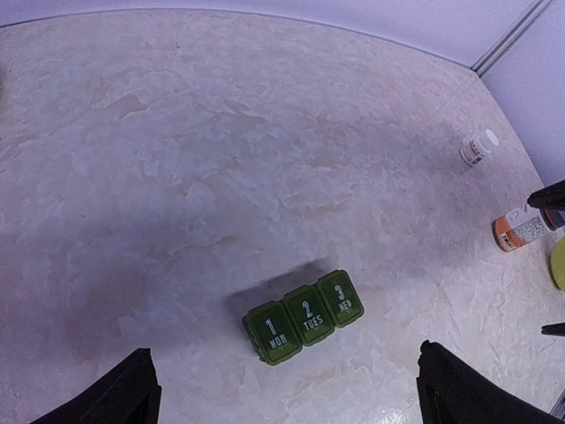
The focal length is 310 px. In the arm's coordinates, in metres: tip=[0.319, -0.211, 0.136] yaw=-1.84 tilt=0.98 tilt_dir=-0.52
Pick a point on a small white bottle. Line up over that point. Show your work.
Small white bottle: at (479, 147)
Where the gripper would land: (223, 364)
Gap right in the image ≈ 0.341 m
Gap up in the image ≈ 0.263 m
Image right, in the arm's axes = (cos(yaw), sin(yaw)) = (cos(-1.84), sin(-1.84)) = (-0.266, -0.964)
Image up, in the arm's axes = (-sin(yaw), cos(yaw)) = (0.964, -0.266)
Move = gap right × image right + gap up × image up = 0.341 × (-0.266, -0.964) + 0.263 × (0.964, -0.266) = (0.163, -0.399) m
New position = tip + move = (0.319, -0.211) + (0.163, -0.399) = (0.482, -0.610) m
Distance to move = √(0.163² + (-0.399)²) = 0.431 m
Already lined up (within 0.02 m)? 0.431 ≥ 0.02, so no
